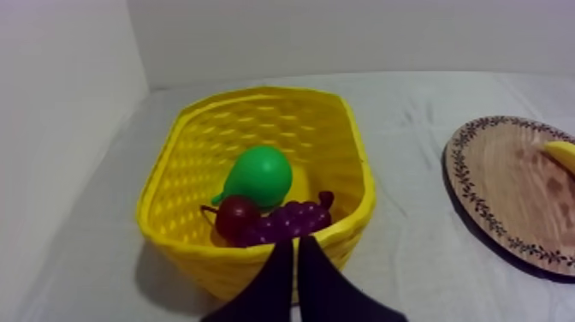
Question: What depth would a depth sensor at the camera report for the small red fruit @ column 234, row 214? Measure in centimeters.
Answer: 31.7

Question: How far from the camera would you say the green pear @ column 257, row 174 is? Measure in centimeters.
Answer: 34.3

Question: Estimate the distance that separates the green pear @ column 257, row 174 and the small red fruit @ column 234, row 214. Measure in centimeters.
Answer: 5.0

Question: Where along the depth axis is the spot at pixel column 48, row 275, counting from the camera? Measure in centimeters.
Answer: 31.9

